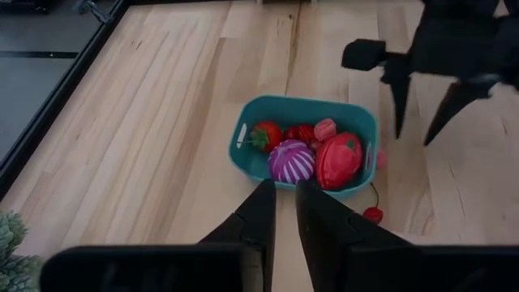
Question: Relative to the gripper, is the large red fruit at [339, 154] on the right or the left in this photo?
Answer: Right.

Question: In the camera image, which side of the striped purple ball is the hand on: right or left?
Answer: Left.

